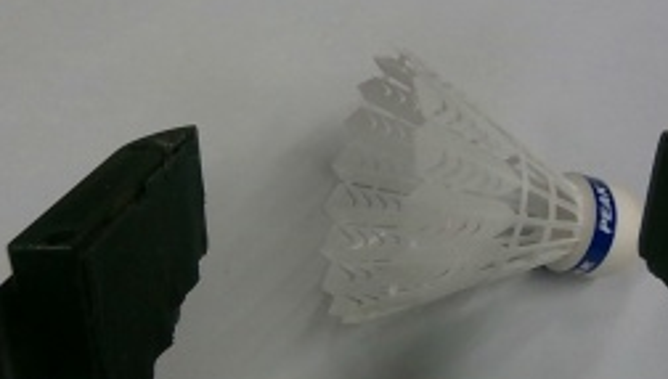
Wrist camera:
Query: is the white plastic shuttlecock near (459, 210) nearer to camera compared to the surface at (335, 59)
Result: Yes.
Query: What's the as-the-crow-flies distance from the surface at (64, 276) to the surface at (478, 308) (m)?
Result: I'd say 0.110m.
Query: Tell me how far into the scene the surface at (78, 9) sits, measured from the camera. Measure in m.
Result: About 0.201m from the camera.
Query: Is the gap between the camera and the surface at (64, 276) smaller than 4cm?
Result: No.
